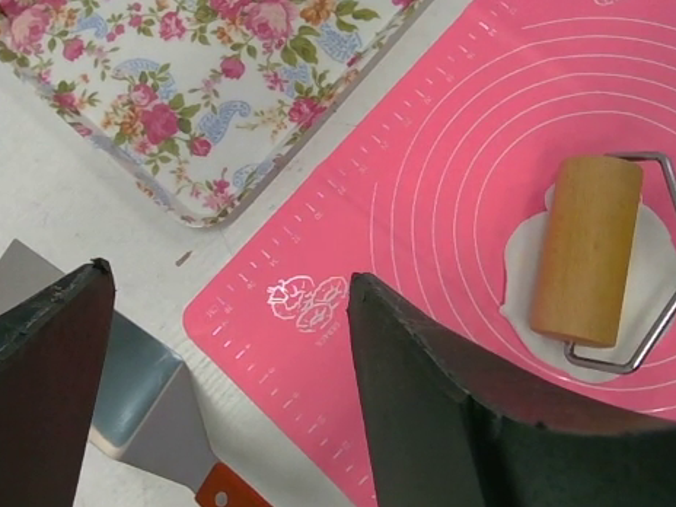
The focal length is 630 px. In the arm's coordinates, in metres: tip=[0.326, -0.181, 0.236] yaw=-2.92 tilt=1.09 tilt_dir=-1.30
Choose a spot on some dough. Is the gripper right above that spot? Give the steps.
Dough: at (657, 268)
Going straight down, the gripper lands at: (284, 316)
Offset right in the picture ≈ 0.207 m
Offset up in the picture ≈ 0.025 m
Picture right, in the arm's axes = (cos(yaw), sin(yaw)) = (cos(-2.92), sin(-2.92)) = (-0.976, -0.220)
Picture up, in the arm's axes = (-sin(yaw), cos(yaw)) = (0.220, -0.976)
Move = offset right * picture right + offset up * picture up = 0.207 * (-0.976, -0.220) + 0.025 * (0.220, -0.976) = (-0.197, -0.070) m
Target = tip + move = (0.326, -0.181) + (-0.197, -0.070) = (0.129, -0.251) m
Length of the move = sqrt((-0.197)^2 + (-0.070)^2) = 0.209 m
Lined up (within 0.02 m)? 0.209 >= 0.02, so no
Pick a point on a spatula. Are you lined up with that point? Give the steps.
Spatula: at (146, 429)
Going straight down, the gripper lands at: (284, 316)
Offset right in the picture ≈ -0.080 m
Offset up in the picture ≈ -0.065 m
Picture right, in the arm's axes = (cos(yaw), sin(yaw)) = (cos(-2.92), sin(-2.92)) = (-0.976, -0.220)
Picture up, in the arm's axes = (-sin(yaw), cos(yaw)) = (0.220, -0.976)
Move = offset right * picture right + offset up * picture up = -0.080 * (-0.976, -0.220) + (-0.065) * (0.220, -0.976) = (0.064, 0.081) m
Target = tip + move = (0.326, -0.181) + (0.064, 0.081) = (0.390, -0.100) m
Length of the move = sqrt(0.064^2 + 0.081^2) = 0.103 m
Lined up (within 0.02 m)? 0.103 >= 0.02, so no
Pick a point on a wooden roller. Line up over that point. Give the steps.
Wooden roller: at (593, 214)
Going straight down, the gripper lands at: (284, 316)
Offset right in the picture ≈ 0.159 m
Offset up in the picture ≈ 0.048 m
Picture right, in the arm's axes = (cos(yaw), sin(yaw)) = (cos(-2.92), sin(-2.92)) = (-0.976, -0.220)
Picture up, in the arm's axes = (-sin(yaw), cos(yaw)) = (0.220, -0.976)
Move = offset right * picture right + offset up * picture up = 0.159 * (-0.976, -0.220) + 0.048 * (0.220, -0.976) = (-0.145, -0.082) m
Target = tip + move = (0.326, -0.181) + (-0.145, -0.082) = (0.181, -0.263) m
Length of the move = sqrt((-0.145)^2 + (-0.082)^2) = 0.167 m
Lined up already (within 0.02 m)? 0.167 >= 0.02, so no
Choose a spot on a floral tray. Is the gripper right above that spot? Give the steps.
Floral tray: at (211, 3)
Going straight down, the gripper lands at: (284, 316)
Offset right in the picture ≈ -0.044 m
Offset up in the picture ≈ 0.196 m
Picture right, in the arm's axes = (cos(yaw), sin(yaw)) = (cos(-2.92), sin(-2.92)) = (-0.976, -0.220)
Picture up, in the arm's axes = (-sin(yaw), cos(yaw)) = (0.220, -0.976)
Move = offset right * picture right + offset up * picture up = -0.044 * (-0.976, -0.220) + 0.196 * (0.220, -0.976) = (0.086, -0.182) m
Target = tip + move = (0.326, -0.181) + (0.086, -0.182) = (0.412, -0.363) m
Length of the move = sqrt(0.086^2 + (-0.182)^2) = 0.201 m
Lined up (within 0.02 m)? 0.201 >= 0.02, so no
